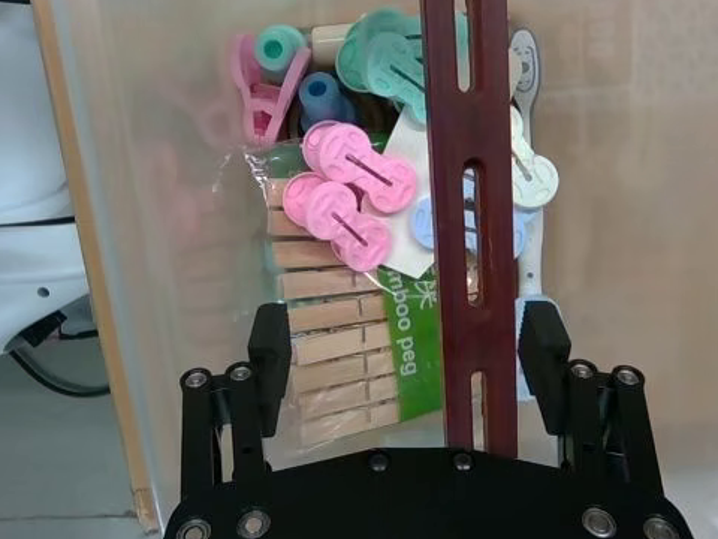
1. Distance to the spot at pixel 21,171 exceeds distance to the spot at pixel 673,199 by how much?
11.3 cm.
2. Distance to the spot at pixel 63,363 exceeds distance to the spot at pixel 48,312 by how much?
25.8 cm.
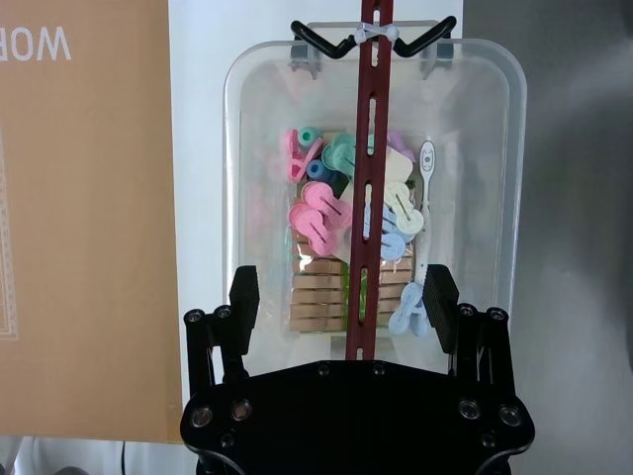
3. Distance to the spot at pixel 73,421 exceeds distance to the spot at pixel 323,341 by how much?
11.7 cm.
